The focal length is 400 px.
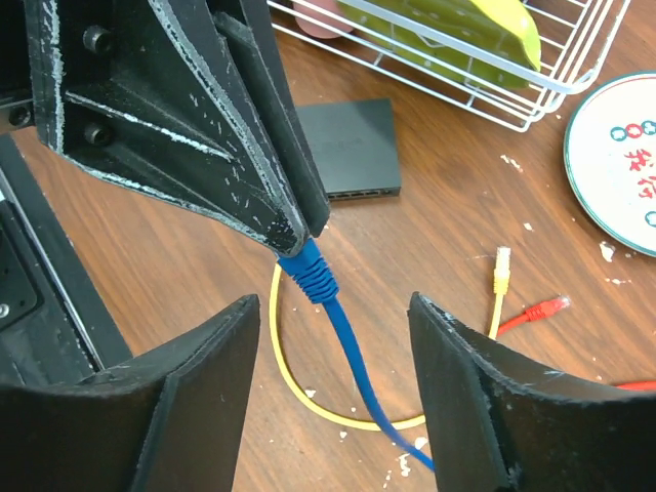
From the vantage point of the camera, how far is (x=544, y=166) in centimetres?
41.4

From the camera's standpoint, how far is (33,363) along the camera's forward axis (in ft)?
1.278

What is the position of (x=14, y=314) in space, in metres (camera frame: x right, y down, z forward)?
(-0.320, 0.062, 0.397)

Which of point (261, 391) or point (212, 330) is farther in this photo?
point (261, 391)

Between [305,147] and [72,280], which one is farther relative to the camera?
[72,280]

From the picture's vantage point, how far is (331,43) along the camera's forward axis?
458 mm

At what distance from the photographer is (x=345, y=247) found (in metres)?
0.404

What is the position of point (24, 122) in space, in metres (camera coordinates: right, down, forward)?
(-0.091, -0.038, 0.116)

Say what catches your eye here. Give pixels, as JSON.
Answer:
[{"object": "cable", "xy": [354, 359]}]

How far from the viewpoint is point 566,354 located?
37.1 centimetres

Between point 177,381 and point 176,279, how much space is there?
35.9 cm

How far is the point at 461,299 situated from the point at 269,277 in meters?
0.189

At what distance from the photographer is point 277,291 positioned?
0.386 m

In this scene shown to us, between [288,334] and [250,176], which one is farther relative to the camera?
[288,334]

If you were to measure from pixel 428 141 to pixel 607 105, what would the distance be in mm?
186

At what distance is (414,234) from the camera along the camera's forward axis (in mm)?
404

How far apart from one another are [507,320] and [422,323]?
11.72 inches

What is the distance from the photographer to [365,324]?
386 mm
